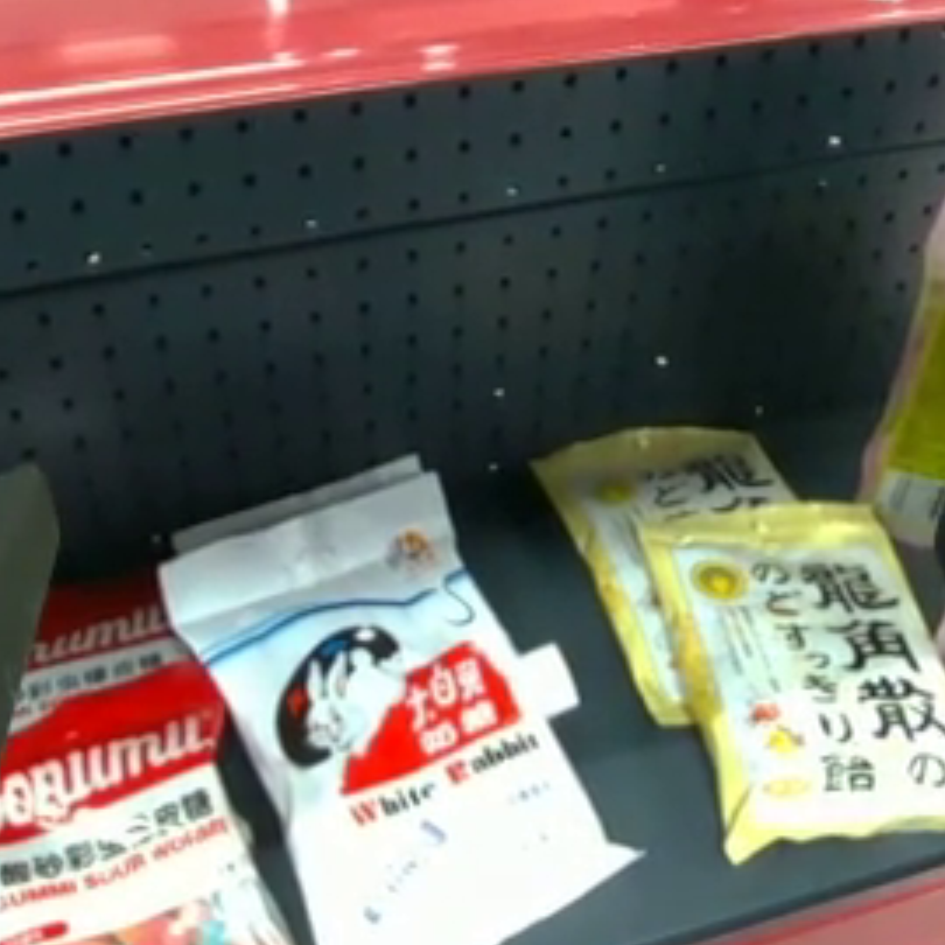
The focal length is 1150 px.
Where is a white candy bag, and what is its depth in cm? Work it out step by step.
Position in the image: (330, 614)
Endpoints: (271, 791), (516, 662)
Span in pixels = √((516 - 271)² + (791 - 662)²) = 277 px
Real span ≈ 12.3 cm
Depth = focal length × real span / span in pixels = 1150 × 12.3 / 277 = 51.1 cm
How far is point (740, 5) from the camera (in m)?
0.163
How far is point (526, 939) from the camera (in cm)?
46.9
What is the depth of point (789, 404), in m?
0.701
